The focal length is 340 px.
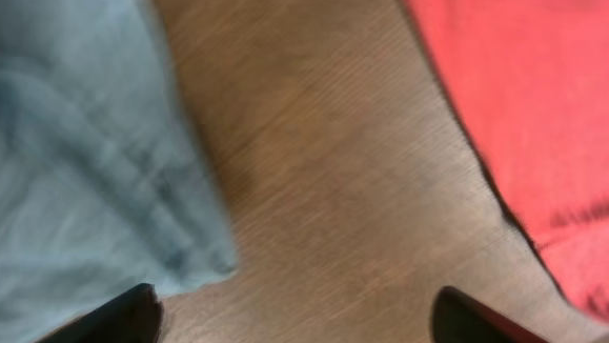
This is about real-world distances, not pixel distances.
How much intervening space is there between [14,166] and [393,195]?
0.614 feet

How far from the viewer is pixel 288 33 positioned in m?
0.15

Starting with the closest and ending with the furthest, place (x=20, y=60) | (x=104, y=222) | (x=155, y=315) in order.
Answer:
1. (x=155, y=315)
2. (x=20, y=60)
3. (x=104, y=222)

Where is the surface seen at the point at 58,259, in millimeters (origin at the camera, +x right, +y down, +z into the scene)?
(-133, 48, 178)

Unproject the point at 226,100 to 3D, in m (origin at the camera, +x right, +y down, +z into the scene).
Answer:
(-0.035, -0.032, 0.155)

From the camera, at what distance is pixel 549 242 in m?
0.17

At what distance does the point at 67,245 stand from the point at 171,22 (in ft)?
0.42

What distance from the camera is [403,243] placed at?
0.591ft

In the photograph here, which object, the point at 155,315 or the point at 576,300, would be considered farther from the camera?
the point at 576,300

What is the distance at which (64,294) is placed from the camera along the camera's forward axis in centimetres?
18.6

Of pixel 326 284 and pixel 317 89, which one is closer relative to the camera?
pixel 317 89

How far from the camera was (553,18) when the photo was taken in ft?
0.47

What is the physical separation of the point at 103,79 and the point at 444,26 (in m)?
0.15

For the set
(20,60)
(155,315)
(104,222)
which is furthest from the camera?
(104,222)

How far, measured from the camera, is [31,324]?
19.3cm

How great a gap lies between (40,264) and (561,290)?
11.33 inches

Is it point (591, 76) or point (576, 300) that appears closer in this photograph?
point (591, 76)

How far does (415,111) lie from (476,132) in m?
0.03

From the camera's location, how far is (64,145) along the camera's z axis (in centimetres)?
15.8

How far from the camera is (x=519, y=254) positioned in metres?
0.18

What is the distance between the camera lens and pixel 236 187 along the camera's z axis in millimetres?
168

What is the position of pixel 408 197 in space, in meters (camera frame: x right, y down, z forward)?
(0.052, 0.013, 0.172)

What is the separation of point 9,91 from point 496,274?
10.19 inches
